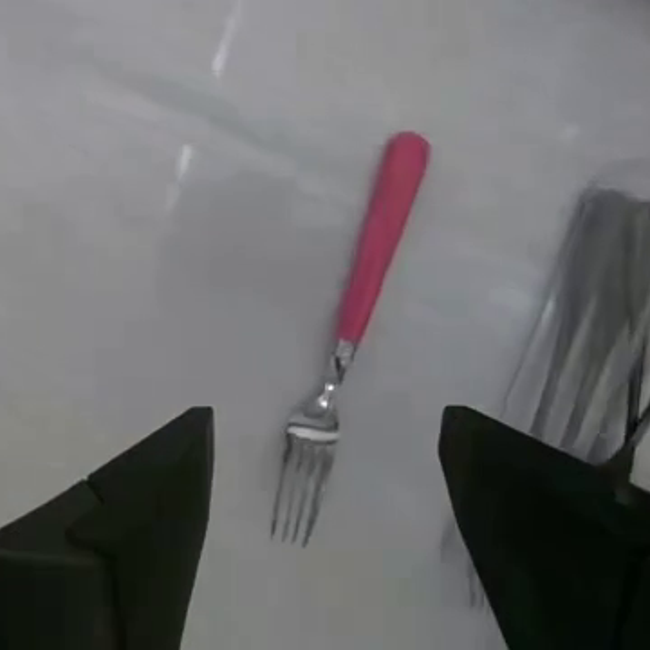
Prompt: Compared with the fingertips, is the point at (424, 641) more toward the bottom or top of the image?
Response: The point at (424, 641) is closer to the bottom edge than the fingertips.

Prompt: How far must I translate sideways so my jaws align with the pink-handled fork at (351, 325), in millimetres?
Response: In the left-right direction, the pink-handled fork at (351, 325) is displaced from the claw by 26 mm to the right.

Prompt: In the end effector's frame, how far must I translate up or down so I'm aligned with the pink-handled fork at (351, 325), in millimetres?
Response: The TCP, moving up or down in the gripper's own frame to center on the pink-handled fork at (351, 325), needs to go 37 mm down.

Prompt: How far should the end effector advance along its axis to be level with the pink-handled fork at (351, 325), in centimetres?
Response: Along the gripper's pointing direction, the pink-handled fork at (351, 325) lies ahead of the fingertips by 15.5 cm.

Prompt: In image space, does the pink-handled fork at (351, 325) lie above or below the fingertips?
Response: The pink-handled fork at (351, 325) appears above the fingertips in the photo.

